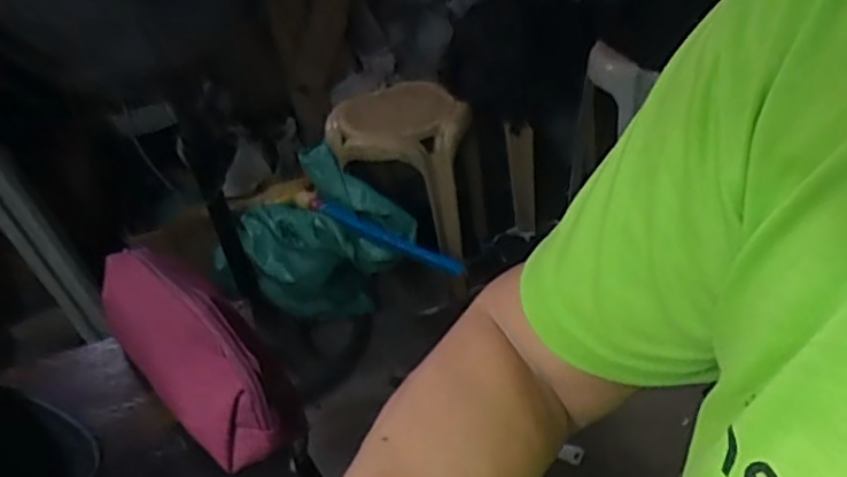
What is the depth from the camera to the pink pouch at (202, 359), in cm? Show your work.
Edge pixels: (116, 252), (274, 453)
Physical size across the view ≈ 17.5 cm
Apparent size = √((274 - 116)² + (453 - 252)²) = 256 px
Focal length ≈ 720 px
Distance = focal length · physical size / apparent size = 720 · 17.5 / 256 = 49.2 cm
